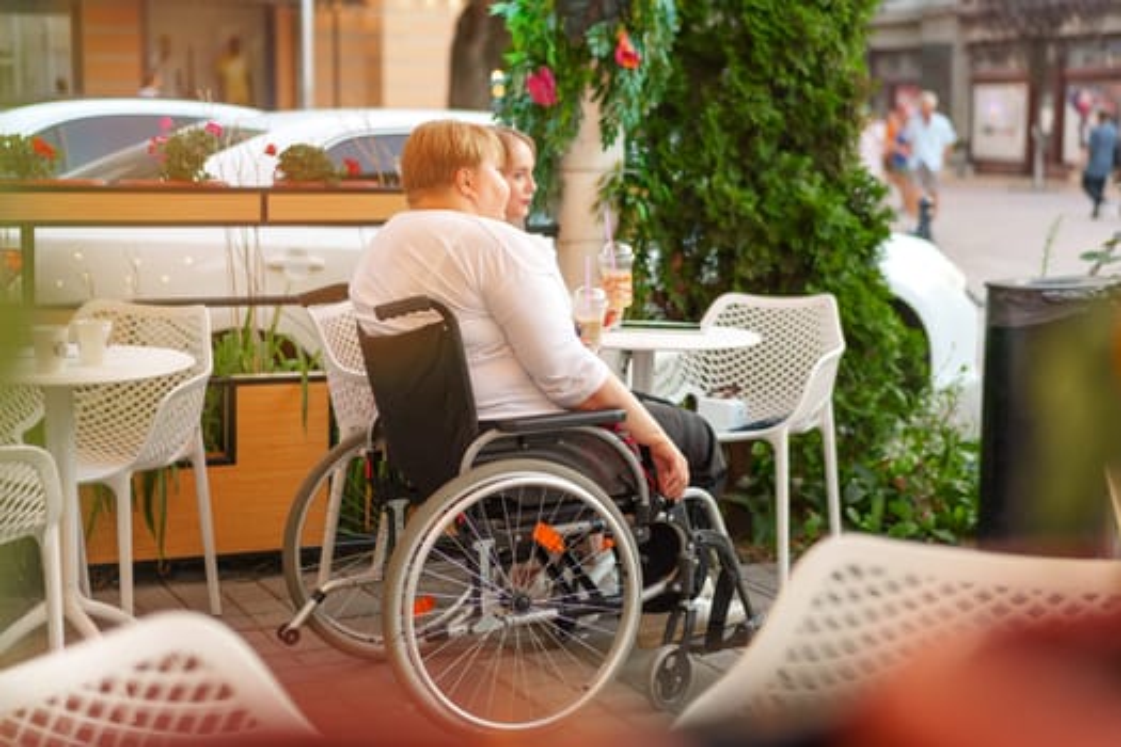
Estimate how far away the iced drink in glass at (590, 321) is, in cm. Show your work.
Edge pixels: (592, 285), (592, 350)
Physical span ≈ 14.8 cm
Apparent span = 350 − 285 = 65 px
Focal length ≈ 3670 px
Depth = focal length × physical span / apparent span = 3670 × 14.8 / 65 = 835.6 cm
